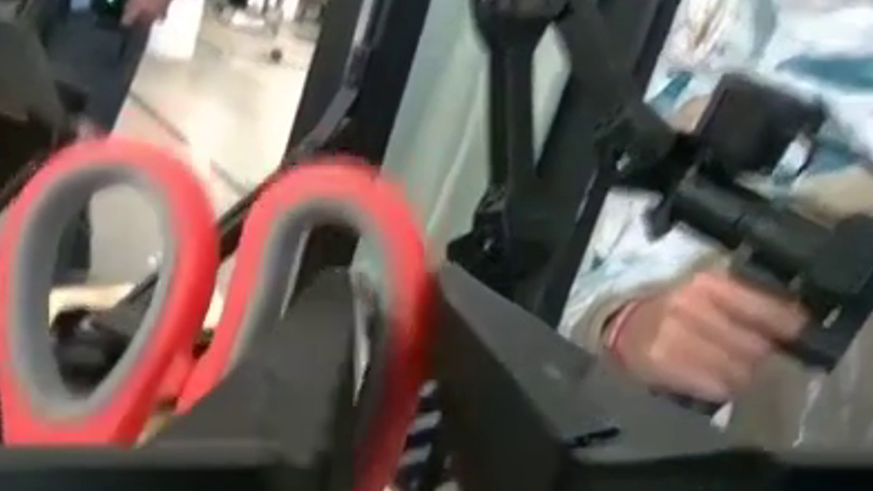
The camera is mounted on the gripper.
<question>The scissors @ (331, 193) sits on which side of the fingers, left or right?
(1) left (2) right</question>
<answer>1</answer>
